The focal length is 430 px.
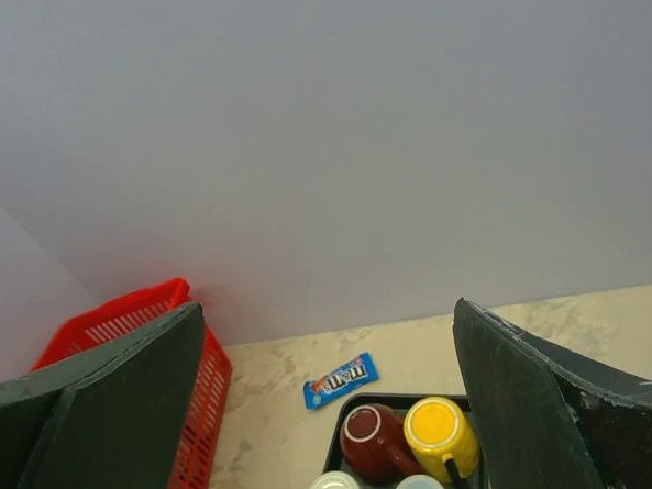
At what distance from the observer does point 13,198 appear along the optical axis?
844 mm

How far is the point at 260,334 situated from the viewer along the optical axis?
0.96 meters

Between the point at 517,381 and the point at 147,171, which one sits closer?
the point at 517,381

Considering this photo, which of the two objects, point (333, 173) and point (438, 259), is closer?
point (333, 173)

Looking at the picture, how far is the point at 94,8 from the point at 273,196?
0.35 meters

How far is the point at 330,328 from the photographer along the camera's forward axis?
898 mm

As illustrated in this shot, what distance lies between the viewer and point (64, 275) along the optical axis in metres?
0.94

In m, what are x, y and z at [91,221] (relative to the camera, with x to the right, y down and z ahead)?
(-0.455, -0.045, 0.841)

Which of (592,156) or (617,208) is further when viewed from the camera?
(617,208)

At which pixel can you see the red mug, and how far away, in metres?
(367,433), 0.597 metres

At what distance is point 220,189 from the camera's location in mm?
730

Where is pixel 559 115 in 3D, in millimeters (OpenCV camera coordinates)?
(297, -164, 548)

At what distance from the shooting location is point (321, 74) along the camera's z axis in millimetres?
579

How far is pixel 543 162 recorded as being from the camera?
1.934ft

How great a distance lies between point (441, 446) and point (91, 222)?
0.74 m

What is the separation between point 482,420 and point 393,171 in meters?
0.55

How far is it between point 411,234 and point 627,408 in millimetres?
659

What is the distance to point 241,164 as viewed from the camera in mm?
689
